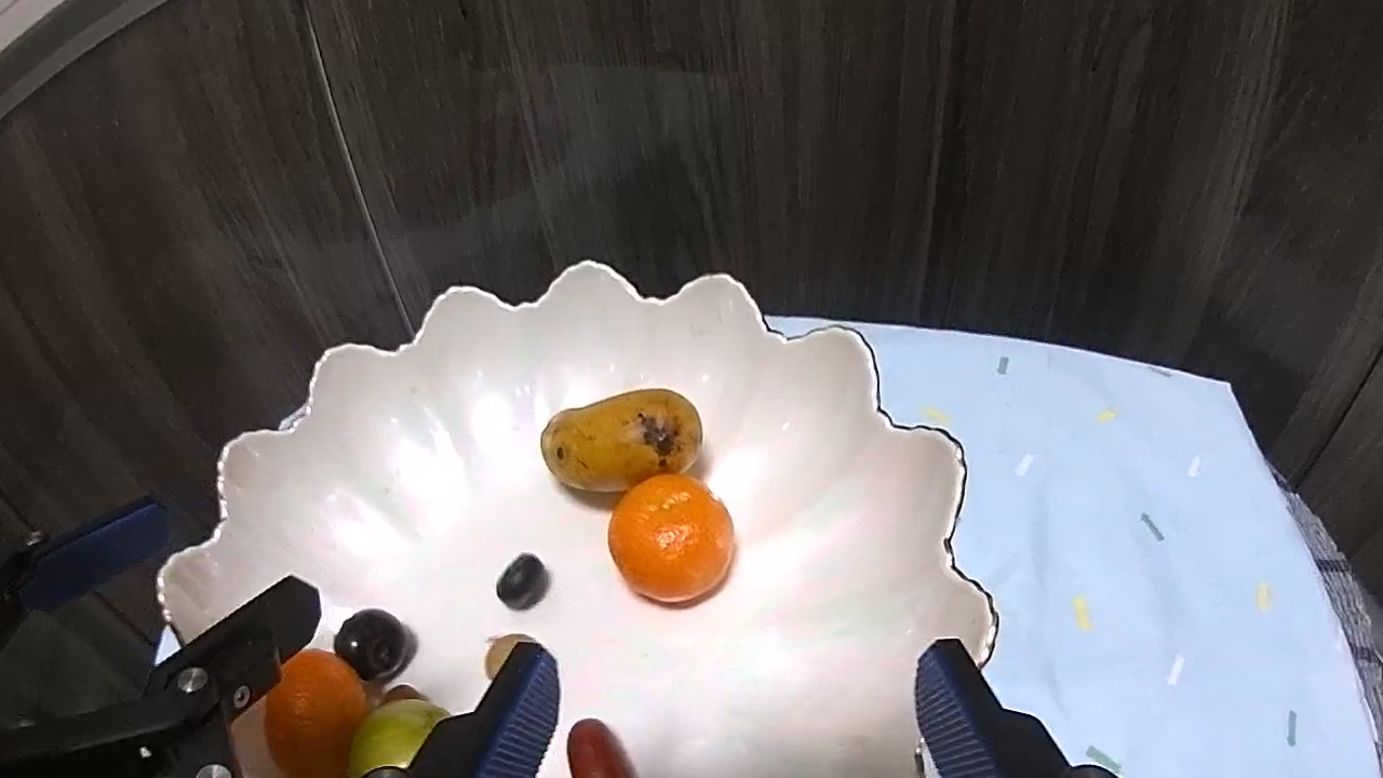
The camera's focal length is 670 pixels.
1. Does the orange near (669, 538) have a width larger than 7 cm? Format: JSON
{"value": false}
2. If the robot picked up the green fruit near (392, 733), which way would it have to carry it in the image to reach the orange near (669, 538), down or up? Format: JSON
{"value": "up"}
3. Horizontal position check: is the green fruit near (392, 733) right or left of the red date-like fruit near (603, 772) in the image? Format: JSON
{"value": "left"}
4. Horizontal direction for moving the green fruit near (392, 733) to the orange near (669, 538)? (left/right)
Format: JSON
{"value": "right"}
